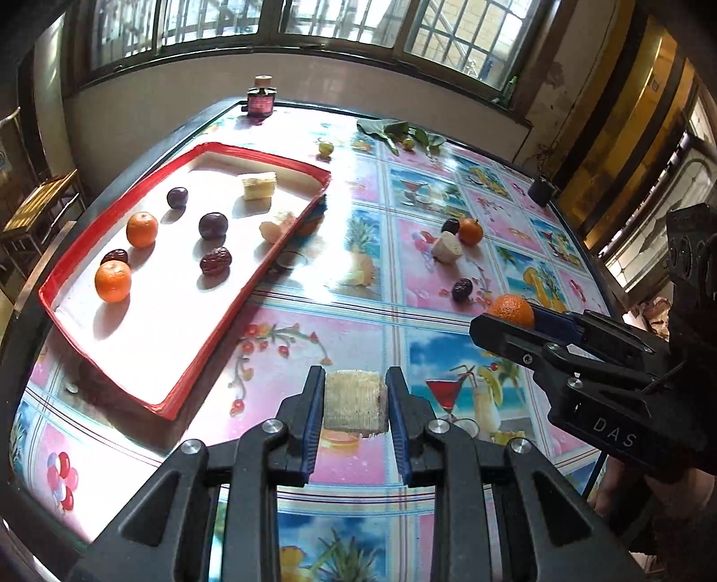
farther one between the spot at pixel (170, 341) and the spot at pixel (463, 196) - The spot at pixel (463, 196)
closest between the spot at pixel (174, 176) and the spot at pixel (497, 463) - The spot at pixel (497, 463)
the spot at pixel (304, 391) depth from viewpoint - 97 mm
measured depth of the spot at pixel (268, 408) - 165 mm
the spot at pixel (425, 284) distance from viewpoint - 258 mm
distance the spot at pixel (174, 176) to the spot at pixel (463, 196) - 422 mm
